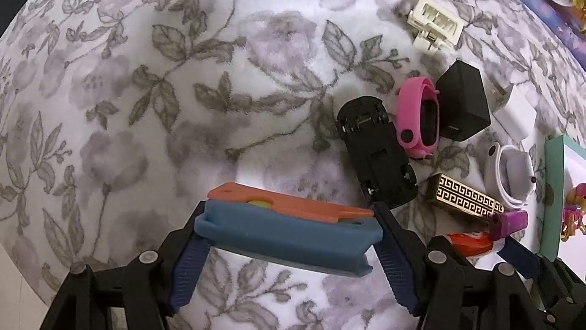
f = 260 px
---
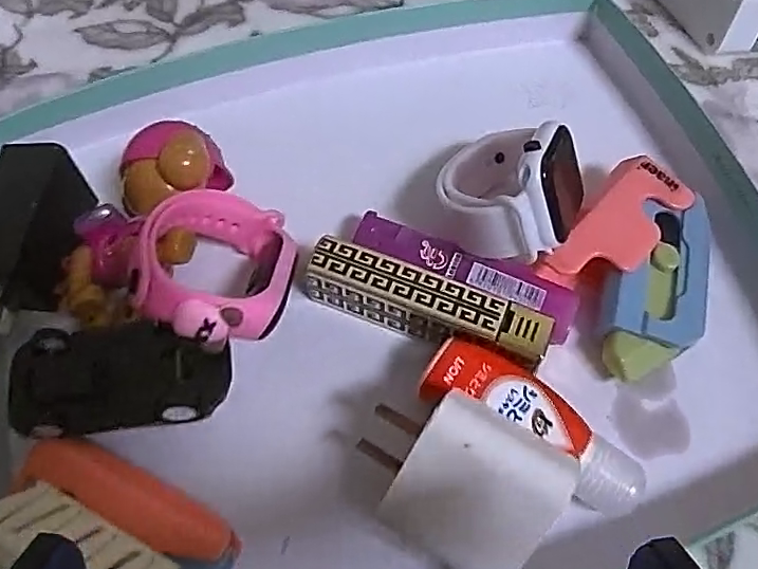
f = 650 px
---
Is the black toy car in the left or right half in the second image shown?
Left
